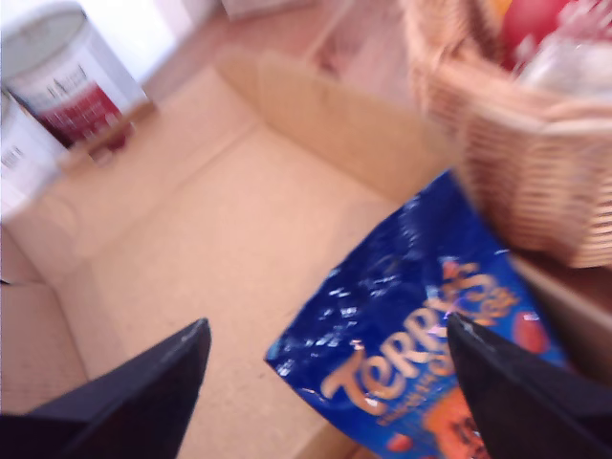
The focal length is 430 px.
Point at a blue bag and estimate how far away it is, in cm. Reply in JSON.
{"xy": [412, 315], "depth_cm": 18.5}
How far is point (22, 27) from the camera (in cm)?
38.9
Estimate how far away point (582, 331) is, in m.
0.18
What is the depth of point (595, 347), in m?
0.18
